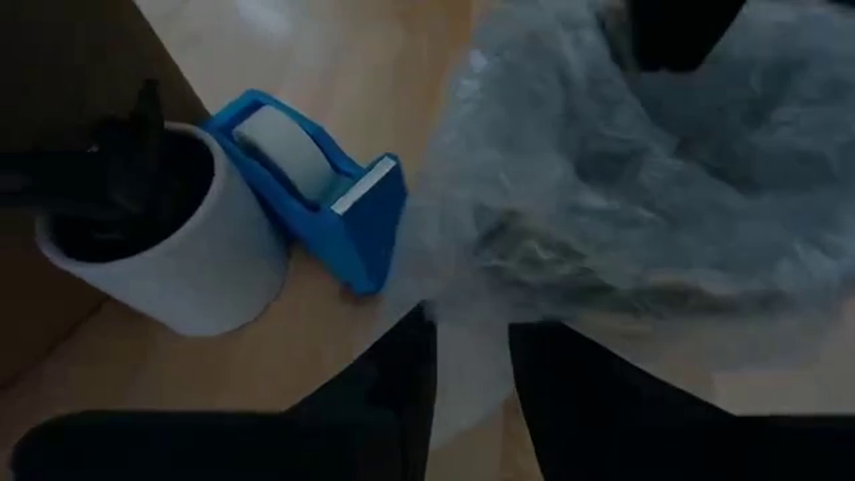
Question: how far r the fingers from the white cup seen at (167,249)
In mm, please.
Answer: Around 123 mm.

